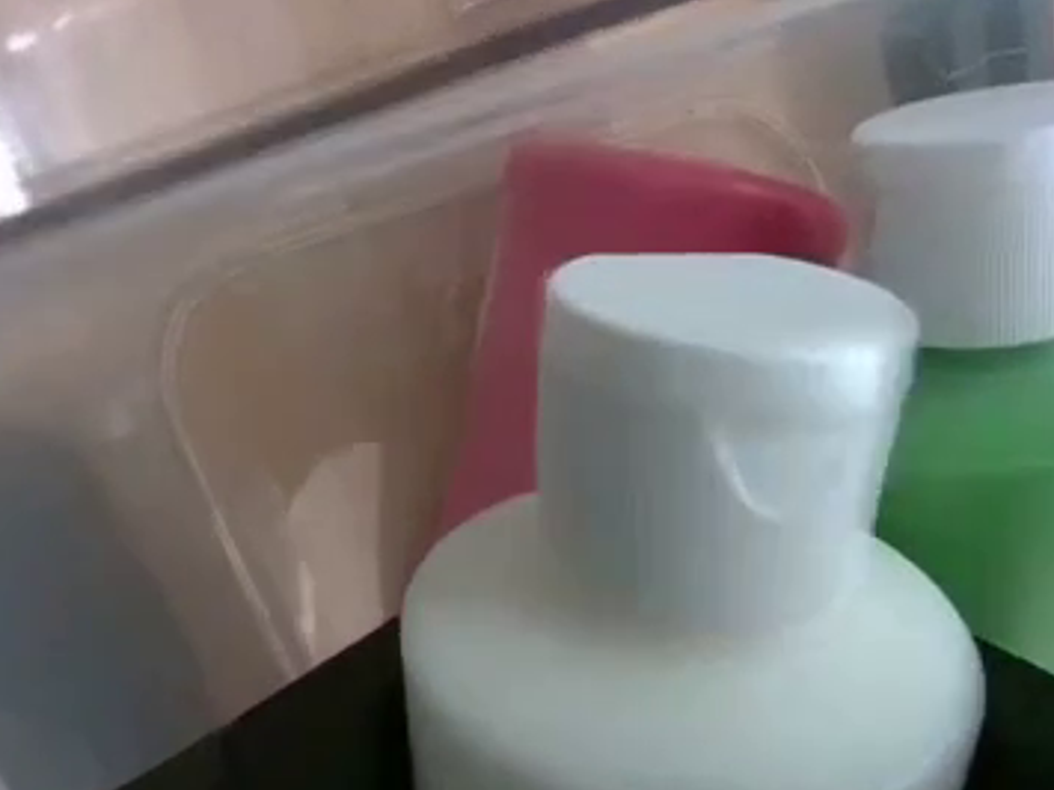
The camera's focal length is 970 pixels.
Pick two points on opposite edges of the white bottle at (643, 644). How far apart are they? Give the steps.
Actual span ≈ 4.9 cm
Opposite edges: (405, 644), (975, 644)
Span in the image = 975 − 405 = 570 px
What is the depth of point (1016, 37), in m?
0.17
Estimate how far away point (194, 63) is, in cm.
14.5
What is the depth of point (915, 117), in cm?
10.4
